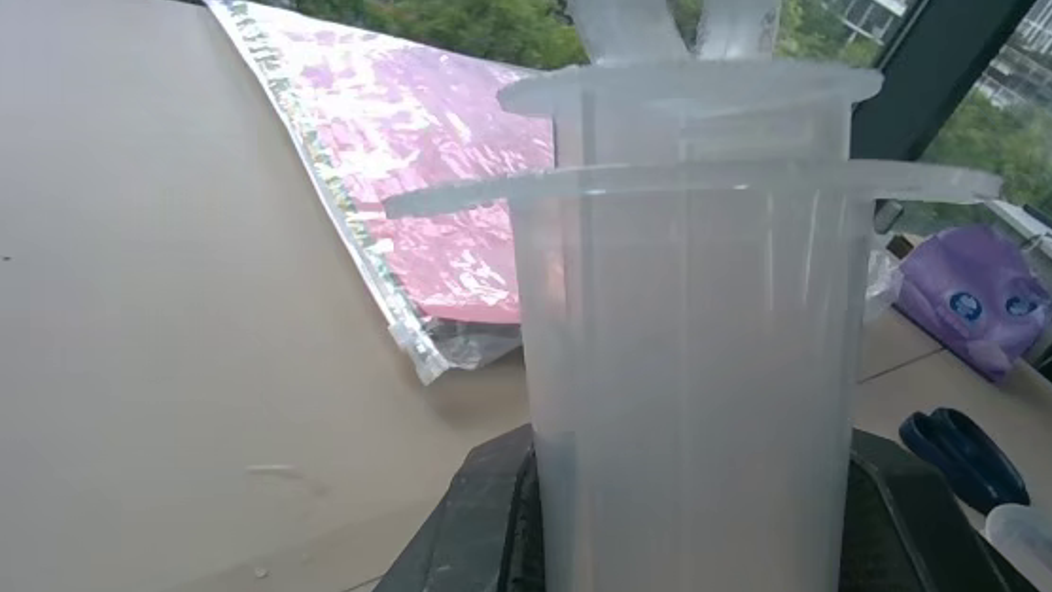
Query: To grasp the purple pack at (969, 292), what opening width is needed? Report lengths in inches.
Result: ~4.5 in
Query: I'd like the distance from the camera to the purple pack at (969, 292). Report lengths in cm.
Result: ~57.9 cm
